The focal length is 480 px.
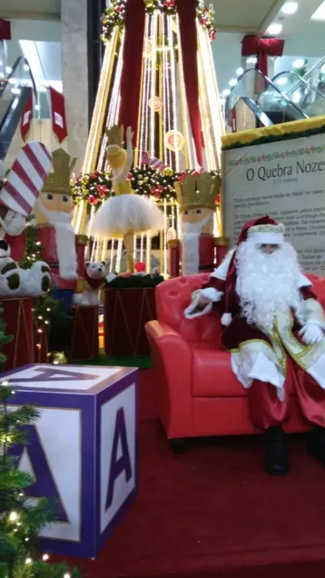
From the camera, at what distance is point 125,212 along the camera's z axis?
16.9 feet

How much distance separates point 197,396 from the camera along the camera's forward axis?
8.05 ft

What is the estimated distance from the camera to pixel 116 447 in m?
1.75

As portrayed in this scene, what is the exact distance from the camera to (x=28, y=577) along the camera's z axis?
3.35 ft

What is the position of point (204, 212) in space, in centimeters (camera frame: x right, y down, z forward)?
(46, -84, 524)

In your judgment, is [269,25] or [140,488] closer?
[140,488]

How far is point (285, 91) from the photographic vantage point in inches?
292

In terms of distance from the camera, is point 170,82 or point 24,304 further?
point 170,82

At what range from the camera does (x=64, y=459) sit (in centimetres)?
157

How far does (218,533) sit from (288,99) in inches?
247

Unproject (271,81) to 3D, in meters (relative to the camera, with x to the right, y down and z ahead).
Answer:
(1.78, -3.37, 7.79)

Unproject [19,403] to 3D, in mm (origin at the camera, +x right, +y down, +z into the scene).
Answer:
(-477, 384, 1598)

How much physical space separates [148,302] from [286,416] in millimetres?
2671

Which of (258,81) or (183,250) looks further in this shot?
(258,81)

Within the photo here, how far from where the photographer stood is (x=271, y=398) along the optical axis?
231cm

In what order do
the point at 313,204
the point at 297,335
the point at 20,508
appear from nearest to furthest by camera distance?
the point at 20,508 < the point at 297,335 < the point at 313,204

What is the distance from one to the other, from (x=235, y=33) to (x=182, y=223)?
894 centimetres

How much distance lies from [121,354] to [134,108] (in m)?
3.68

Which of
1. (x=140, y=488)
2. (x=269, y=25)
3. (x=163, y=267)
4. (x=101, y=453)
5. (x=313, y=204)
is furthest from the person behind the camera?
(x=269, y=25)

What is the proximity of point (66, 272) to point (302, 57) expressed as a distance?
12.2 meters

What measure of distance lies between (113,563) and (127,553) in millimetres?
78

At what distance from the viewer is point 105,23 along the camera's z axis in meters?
6.96

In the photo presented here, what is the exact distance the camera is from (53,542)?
1.59 m
